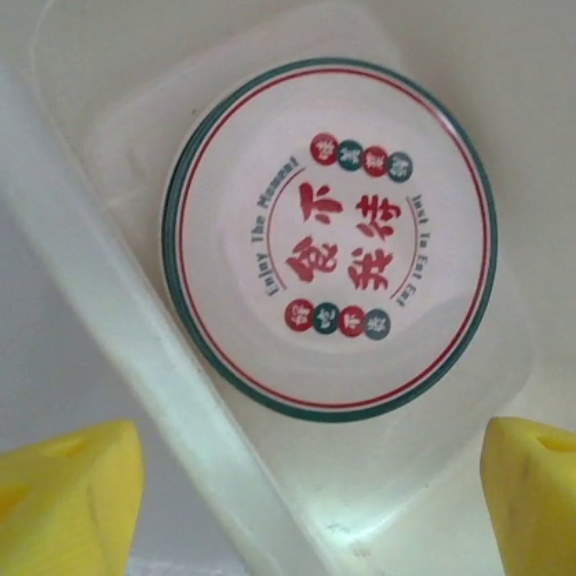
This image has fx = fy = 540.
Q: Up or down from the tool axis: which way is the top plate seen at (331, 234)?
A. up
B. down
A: B.
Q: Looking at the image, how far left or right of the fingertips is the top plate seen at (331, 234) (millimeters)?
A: right by 12 mm
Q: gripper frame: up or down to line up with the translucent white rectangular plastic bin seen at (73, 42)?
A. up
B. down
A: A.
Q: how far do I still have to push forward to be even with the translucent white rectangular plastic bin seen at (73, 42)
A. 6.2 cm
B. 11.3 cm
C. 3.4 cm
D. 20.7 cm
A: D.
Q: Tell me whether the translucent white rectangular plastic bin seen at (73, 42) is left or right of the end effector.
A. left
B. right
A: A.
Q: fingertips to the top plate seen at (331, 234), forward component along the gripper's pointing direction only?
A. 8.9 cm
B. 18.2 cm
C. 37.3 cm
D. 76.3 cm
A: B.
